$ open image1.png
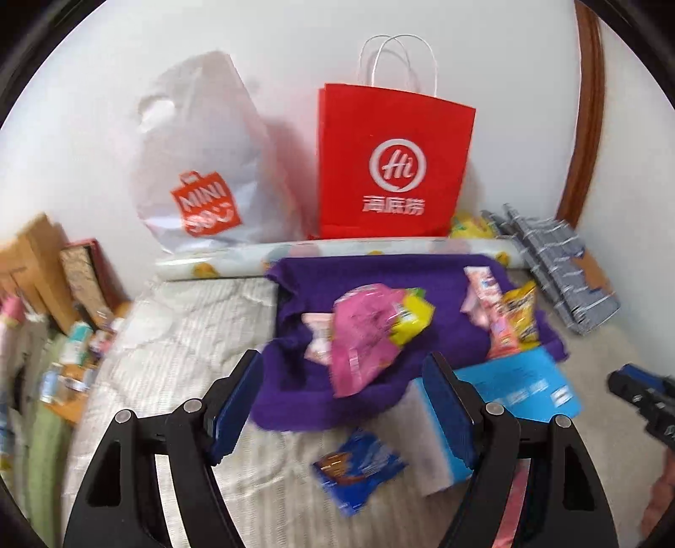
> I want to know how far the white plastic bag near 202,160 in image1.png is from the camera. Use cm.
26.5 centimetres.
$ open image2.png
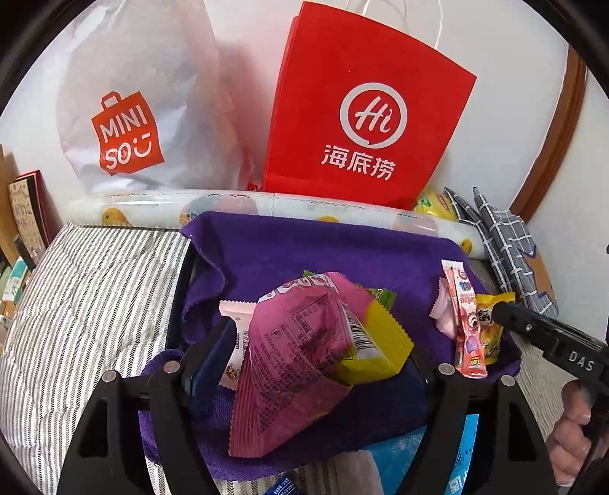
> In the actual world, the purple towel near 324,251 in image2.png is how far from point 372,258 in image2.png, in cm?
Estimated: 6.1 centimetres.
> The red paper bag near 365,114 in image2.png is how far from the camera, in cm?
Close to 22.8 centimetres.
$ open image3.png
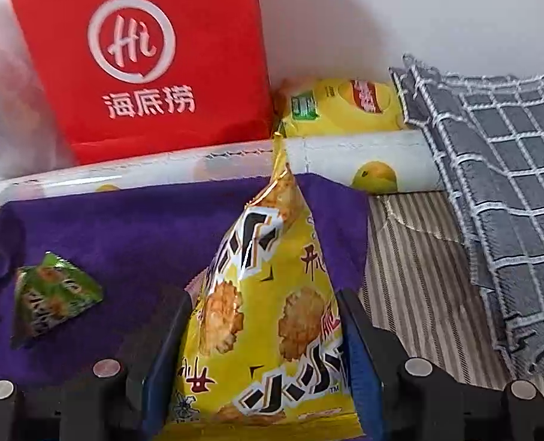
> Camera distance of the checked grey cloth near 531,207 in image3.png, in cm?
Its depth is about 25.8 centimetres.
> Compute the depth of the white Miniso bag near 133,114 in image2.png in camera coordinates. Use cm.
About 15.1 centimetres.
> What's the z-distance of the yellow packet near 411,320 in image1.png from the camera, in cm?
Somewhere near 20.1 centimetres.
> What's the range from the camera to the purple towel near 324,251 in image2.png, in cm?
The camera is 25.5 centimetres from the purple towel near 324,251 in image2.png.
